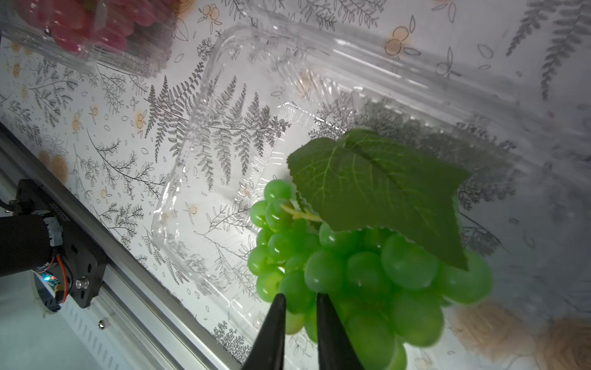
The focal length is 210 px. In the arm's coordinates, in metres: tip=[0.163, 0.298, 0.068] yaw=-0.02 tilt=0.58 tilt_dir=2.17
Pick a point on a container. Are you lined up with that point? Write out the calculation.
Container: at (296, 84)
Spot straight below the gripper: (299, 304)
Error right in the image ≈ -0.022 m
Error up in the image ≈ 0.121 m
Image right, in the arm's axes = (cos(yaw), sin(yaw)) = (cos(-0.02), sin(-0.02)) = (1.000, -0.020)
Image up, in the arm's axes = (-sin(yaw), cos(yaw)) = (0.020, 1.000)
Move = error right × image right + error up × image up = -0.022 × (1.000, -0.020) + 0.121 × (0.020, 1.000) = (-0.020, 0.121) m
New position = tip + move = (0.163, 0.298) + (-0.020, 0.121) = (0.143, 0.419) m
Length of the move = √((-0.020)² + 0.121²) = 0.123 m
Lined up (within 0.02 m)? 0.123 ≥ 0.02, so no
